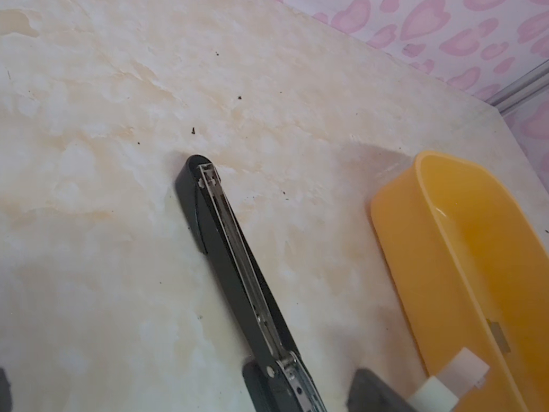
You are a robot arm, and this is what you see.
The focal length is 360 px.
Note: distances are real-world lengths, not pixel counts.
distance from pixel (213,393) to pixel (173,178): 14.3 cm
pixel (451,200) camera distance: 48.1 cm
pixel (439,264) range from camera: 34.7 cm
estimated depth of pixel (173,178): 27.2 cm
